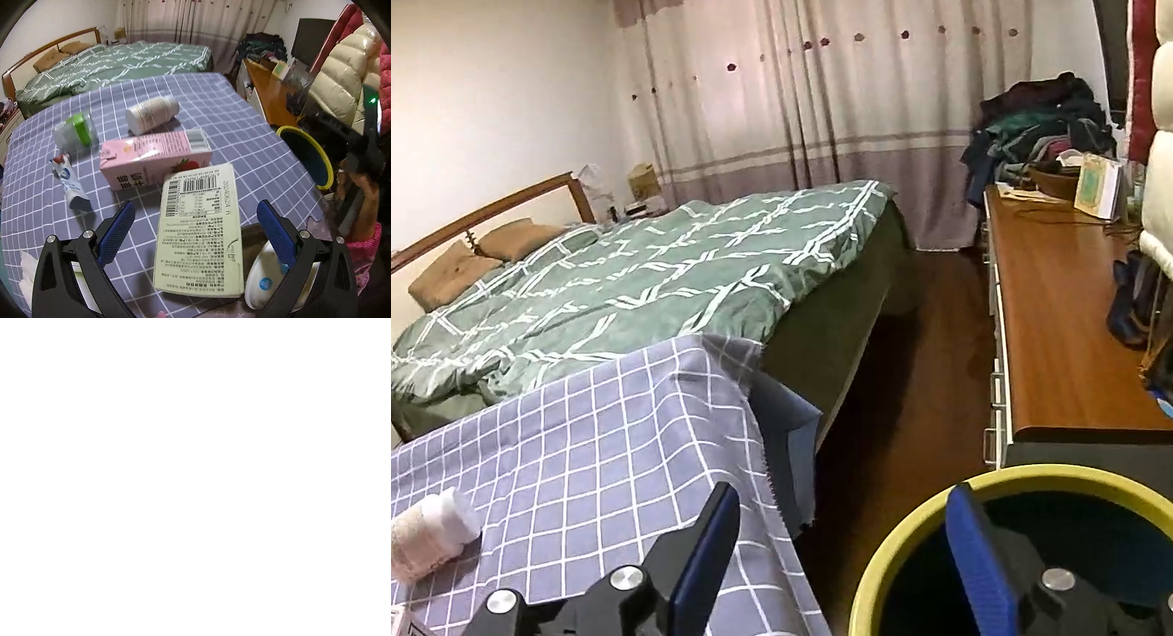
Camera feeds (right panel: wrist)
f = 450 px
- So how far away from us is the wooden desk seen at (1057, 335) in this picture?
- ~0.61 m
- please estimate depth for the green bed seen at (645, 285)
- ~1.25 m
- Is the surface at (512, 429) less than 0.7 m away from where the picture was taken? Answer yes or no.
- yes
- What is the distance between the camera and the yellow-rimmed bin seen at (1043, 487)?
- ~0.25 m
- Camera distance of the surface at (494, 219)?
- ~2.24 m
